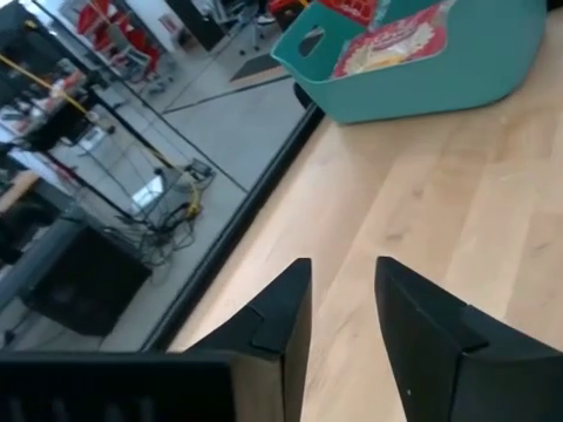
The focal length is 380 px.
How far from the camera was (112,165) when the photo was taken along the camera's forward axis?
3033mm

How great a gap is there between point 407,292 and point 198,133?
380.3 cm

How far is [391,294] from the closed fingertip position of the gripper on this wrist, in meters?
0.022

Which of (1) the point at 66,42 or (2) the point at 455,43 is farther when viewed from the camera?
(1) the point at 66,42

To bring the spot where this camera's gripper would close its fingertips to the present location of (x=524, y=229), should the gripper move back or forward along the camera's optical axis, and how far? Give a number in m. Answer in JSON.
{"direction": "forward", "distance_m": 0.142}

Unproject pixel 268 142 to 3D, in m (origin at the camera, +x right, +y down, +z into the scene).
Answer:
(-0.088, -0.476, 2.663)

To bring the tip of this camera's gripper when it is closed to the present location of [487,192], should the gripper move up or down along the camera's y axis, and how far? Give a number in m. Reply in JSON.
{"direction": "up", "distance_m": 0.035}

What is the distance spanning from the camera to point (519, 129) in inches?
12.19

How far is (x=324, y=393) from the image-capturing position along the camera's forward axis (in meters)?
0.261

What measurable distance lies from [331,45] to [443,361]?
0.519m

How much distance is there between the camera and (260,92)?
350.2 cm

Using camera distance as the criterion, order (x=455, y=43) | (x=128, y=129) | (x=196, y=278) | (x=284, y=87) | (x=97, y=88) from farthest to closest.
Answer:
1. (x=284, y=87)
2. (x=128, y=129)
3. (x=97, y=88)
4. (x=196, y=278)
5. (x=455, y=43)

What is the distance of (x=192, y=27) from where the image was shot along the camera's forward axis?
550.8cm

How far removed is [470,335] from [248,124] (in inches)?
124.17

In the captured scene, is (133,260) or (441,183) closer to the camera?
(441,183)

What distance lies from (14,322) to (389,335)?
9.930ft

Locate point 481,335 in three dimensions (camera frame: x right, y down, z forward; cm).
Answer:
(3.3, 2.1, 6.0)

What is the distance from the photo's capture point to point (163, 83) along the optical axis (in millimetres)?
5912

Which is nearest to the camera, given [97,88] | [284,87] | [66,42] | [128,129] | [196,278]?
[196,278]

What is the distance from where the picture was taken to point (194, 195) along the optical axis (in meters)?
2.798

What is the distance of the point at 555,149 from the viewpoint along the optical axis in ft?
0.906

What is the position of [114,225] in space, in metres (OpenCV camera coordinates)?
(-1.114, 0.099, 2.632)

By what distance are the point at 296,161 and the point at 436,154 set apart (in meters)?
0.198

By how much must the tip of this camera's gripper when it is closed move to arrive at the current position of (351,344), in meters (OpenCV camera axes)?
(0.033, 0.077, 0.166)

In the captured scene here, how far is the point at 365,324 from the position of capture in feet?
0.912

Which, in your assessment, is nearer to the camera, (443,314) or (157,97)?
(443,314)

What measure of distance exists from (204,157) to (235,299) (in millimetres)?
2915
